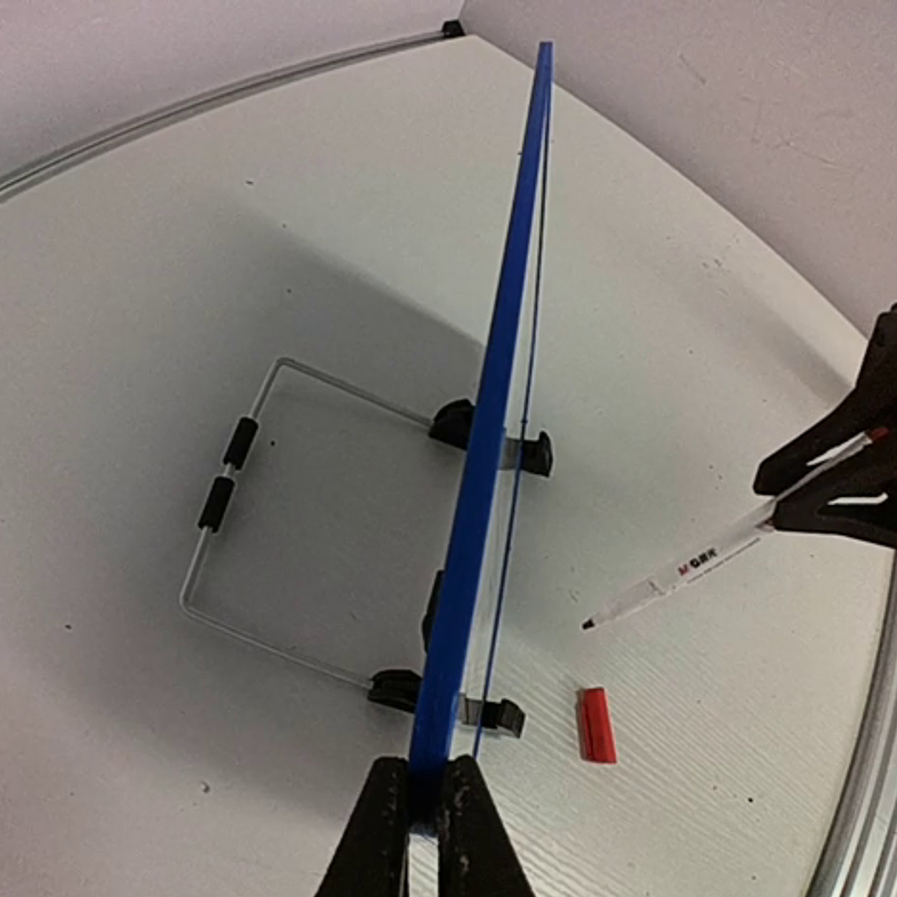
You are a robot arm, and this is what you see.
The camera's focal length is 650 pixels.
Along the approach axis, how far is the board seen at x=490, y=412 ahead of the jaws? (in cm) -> approximately 4.8cm
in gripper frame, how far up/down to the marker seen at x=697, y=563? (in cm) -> 4.4cm down
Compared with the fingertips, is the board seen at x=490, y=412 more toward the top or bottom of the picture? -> top
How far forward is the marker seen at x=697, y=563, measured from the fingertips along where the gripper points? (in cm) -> approximately 11.7cm
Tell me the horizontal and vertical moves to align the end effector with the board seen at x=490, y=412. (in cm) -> 1.0cm to the right, then 4.2cm up
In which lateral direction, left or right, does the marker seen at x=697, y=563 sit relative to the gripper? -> right
